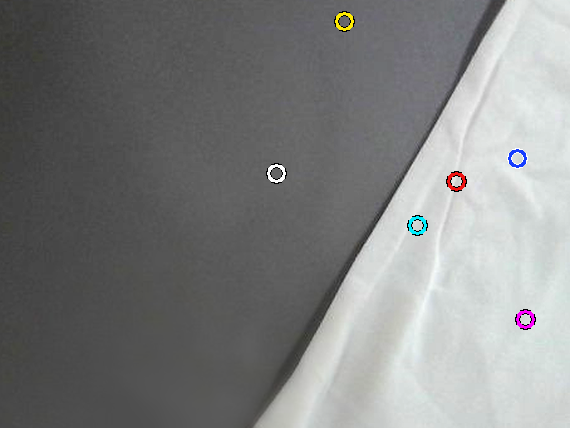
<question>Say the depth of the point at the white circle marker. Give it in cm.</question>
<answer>Roughly 17.9 cm from the viewpoint.</answer>
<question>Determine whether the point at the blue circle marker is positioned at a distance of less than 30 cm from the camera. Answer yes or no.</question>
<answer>yes</answer>
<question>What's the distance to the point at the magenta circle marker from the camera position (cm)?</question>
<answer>About 20.4 cm.</answer>
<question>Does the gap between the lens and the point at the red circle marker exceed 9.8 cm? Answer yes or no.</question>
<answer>yes</answer>
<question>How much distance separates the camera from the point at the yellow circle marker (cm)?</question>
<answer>18.4 cm, roughly.</answer>
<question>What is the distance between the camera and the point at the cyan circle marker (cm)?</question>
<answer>It's 19.2 cm away.</answer>
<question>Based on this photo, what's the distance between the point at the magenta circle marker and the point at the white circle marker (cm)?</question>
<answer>About 10.2 cm, straight-line.</answer>
